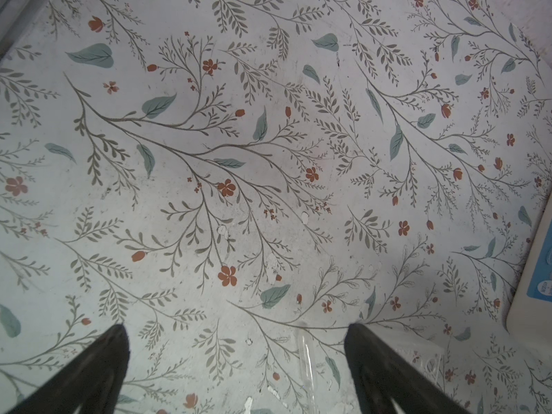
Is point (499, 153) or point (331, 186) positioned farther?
point (499, 153)

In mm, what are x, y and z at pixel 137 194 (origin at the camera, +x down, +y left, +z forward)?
(-10, 117, 181)

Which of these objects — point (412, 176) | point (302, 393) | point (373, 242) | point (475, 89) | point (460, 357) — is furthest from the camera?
point (475, 89)

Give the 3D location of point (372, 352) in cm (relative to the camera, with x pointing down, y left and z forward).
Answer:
(4.5, -3.1, 8.2)

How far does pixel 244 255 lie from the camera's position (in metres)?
0.217

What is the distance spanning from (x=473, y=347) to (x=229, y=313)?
0.313 m

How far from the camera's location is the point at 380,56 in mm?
284

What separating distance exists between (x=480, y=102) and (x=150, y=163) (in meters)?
0.411

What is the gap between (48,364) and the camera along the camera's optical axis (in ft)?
0.505

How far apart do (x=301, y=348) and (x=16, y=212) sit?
270 millimetres

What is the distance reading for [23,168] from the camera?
0.149 metres

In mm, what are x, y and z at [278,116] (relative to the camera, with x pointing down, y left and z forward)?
(-84, -1, 233)

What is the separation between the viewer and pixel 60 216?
6.24 inches

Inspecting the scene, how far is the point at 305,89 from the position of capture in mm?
246

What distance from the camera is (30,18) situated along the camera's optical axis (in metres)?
0.154

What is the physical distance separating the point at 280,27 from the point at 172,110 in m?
0.138

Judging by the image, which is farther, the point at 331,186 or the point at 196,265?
the point at 331,186

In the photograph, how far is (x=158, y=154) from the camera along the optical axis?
18.8 centimetres

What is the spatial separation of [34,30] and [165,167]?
5.49 inches

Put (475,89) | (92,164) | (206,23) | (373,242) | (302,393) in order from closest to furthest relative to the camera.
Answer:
(92,164) < (206,23) < (302,393) < (373,242) < (475,89)

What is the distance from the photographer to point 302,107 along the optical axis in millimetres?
244

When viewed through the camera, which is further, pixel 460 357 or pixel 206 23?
pixel 460 357

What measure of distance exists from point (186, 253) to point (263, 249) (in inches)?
2.80
